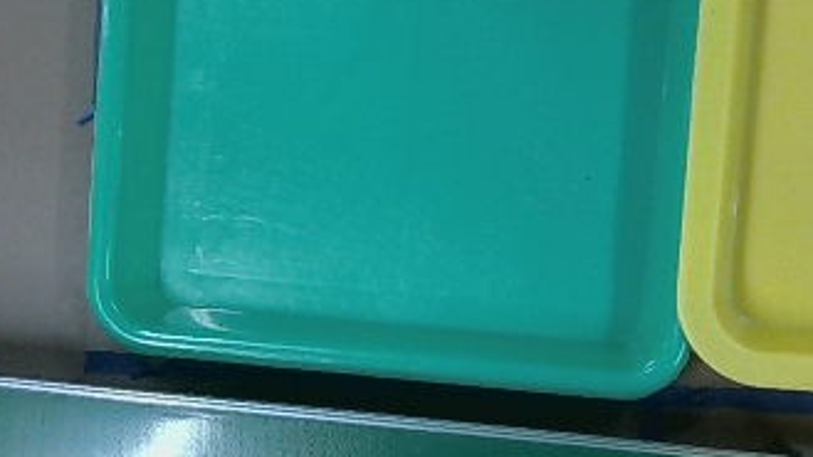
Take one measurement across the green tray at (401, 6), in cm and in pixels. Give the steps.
Actual span ≈ 24.1 cm
Edges: (102, 53), (690, 82)
Span in the image = √((690 - 102)² + (82 - 53)²) = 589 px
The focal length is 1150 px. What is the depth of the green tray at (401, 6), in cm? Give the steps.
Depth = focal length × actual span / span in the image = 1150 × 24.1 / 589 = 47.1 cm
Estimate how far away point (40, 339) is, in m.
0.506
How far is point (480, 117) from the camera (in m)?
0.485
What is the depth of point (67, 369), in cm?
50.6
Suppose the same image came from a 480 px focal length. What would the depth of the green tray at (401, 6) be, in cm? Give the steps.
Depth = focal length × actual span / span in the image = 480 × 24.1 / 589 = 19.6 cm
